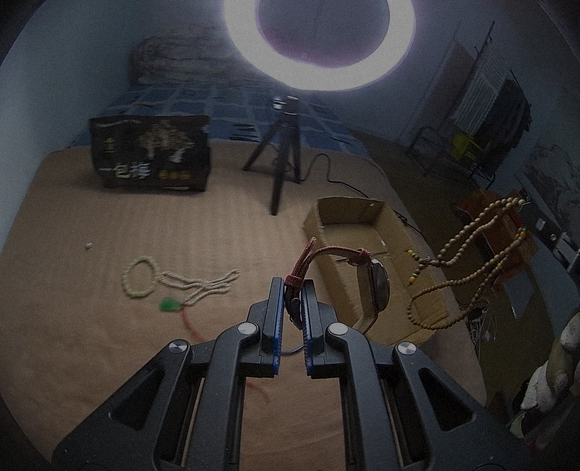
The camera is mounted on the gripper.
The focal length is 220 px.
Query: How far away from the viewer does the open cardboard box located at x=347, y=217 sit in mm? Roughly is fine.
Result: 414 millimetres
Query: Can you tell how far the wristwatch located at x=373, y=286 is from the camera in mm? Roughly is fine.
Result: 115 millimetres
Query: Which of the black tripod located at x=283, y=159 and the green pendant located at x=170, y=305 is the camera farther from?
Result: The black tripod
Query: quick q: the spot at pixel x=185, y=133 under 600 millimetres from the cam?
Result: Yes
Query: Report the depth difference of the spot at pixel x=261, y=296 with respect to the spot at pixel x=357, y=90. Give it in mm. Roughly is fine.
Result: -1206 millimetres
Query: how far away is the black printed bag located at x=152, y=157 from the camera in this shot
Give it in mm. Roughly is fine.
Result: 309 millimetres
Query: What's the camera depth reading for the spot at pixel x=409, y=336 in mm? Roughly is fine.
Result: 295 millimetres
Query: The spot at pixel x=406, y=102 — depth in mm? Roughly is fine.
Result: 1609 millimetres
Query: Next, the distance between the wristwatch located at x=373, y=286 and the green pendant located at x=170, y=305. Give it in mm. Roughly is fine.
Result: 246 millimetres
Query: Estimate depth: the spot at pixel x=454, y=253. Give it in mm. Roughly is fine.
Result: 1071 millimetres
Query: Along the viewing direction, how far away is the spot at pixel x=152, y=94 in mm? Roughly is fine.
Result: 658 millimetres
